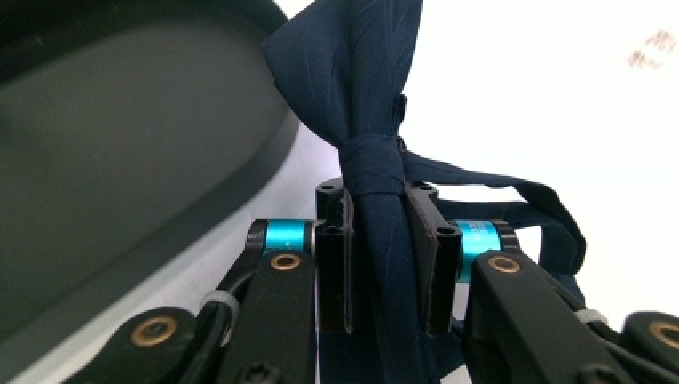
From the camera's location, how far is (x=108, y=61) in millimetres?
190

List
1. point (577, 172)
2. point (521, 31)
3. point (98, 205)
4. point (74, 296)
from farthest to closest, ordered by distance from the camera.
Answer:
point (521, 31), point (577, 172), point (98, 205), point (74, 296)

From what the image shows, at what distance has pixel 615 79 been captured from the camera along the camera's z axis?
0.21m

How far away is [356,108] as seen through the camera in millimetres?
81

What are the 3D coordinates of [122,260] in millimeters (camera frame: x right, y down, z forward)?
(-76, 24, 120)

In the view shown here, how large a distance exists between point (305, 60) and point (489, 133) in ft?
0.46

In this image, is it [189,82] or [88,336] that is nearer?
[88,336]

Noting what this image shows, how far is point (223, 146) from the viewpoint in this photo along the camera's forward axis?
173mm

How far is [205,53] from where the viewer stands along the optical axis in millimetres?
197

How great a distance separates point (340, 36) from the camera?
82 mm

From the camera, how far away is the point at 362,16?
0.08 meters

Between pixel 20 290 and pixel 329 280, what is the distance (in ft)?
0.47

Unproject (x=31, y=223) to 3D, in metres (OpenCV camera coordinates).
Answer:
(-0.135, 0.014, 0.151)

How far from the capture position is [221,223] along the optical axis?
15.7 cm

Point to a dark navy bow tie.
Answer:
(361, 120)

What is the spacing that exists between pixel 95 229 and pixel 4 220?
0.04m

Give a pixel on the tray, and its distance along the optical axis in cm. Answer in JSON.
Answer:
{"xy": [120, 144], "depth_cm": 17.0}

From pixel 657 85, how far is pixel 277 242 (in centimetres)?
26.1

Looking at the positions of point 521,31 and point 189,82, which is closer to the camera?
point 189,82
